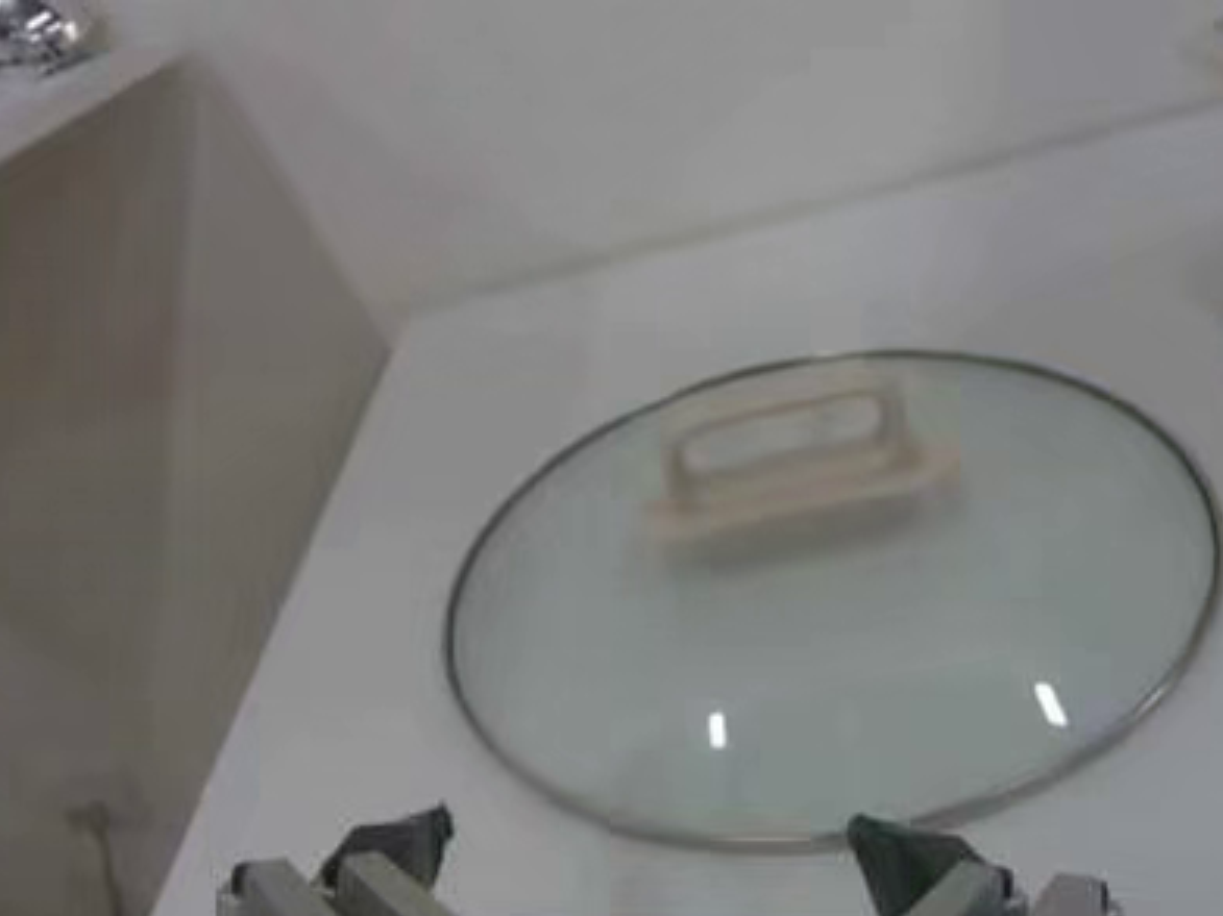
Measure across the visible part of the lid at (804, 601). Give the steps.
Real span: about 27.3 cm
Edges: (448, 671), (1219, 521)
Apparent span = sqrt((1219 - 448)^2 + (671 - 521)^2) = 785 px
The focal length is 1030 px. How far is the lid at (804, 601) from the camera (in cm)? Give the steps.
Distance = focal length * real span / apparent span = 1030 * 27.3 / 785 = 35.8 cm
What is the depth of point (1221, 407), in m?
0.390
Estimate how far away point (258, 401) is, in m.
0.758
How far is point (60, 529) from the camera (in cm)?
83.2
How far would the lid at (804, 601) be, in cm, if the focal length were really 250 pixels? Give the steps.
Distance = focal length * real span / apparent span = 250 * 27.3 / 785 = 8.7 cm
